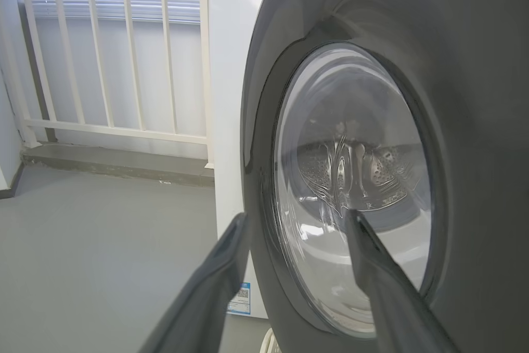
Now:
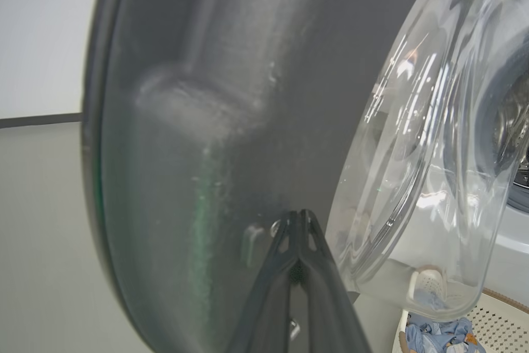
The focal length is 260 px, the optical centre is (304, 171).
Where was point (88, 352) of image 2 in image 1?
out of view
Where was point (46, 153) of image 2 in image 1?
out of view
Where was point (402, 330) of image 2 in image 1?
out of view
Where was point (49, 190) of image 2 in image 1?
out of view
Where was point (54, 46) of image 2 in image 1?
out of view
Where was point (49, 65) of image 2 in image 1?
out of view
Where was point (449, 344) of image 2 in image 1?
out of view
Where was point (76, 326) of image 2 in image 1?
out of view
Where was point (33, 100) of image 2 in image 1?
out of view
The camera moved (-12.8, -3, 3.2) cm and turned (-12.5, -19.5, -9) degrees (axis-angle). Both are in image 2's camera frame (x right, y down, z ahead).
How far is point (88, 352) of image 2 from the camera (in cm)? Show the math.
In image 1: out of view, so can't triangulate
Depth by eye ≈ 46.5 cm
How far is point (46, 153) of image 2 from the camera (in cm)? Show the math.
In image 1: out of view, so can't triangulate
Depth by eye ≈ 93.1 cm
